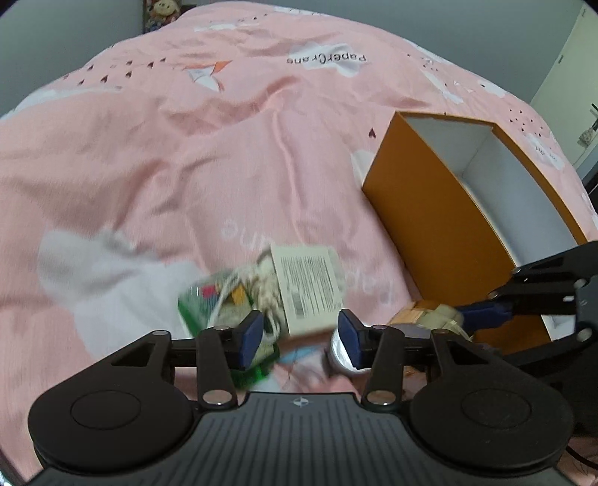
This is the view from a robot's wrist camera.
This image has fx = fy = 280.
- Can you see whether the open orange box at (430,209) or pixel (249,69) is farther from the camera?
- Pixel (249,69) is the more distant one.
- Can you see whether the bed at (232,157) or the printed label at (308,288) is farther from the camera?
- The bed is the more distant one.
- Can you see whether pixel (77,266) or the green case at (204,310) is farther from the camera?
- The green case at (204,310) is the more distant one.
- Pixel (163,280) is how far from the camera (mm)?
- Approximately 180 millimeters.
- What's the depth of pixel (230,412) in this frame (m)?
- Pixel (230,412) sits about 0.055 meters away.
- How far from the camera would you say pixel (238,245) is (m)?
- Pixel (238,245) sits about 0.221 meters away.
